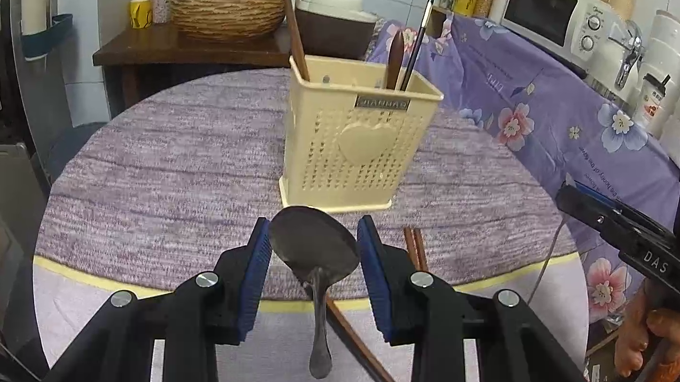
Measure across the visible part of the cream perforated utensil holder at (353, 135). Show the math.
Physical size: about 16.6 cm
Edge pixels: (352, 211), (368, 62)
Size in pixels = sqrt((368 - 352)^2 + (211 - 62)^2) = 150 px
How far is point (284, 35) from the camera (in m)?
0.927
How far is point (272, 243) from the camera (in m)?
0.129
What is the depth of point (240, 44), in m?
0.774
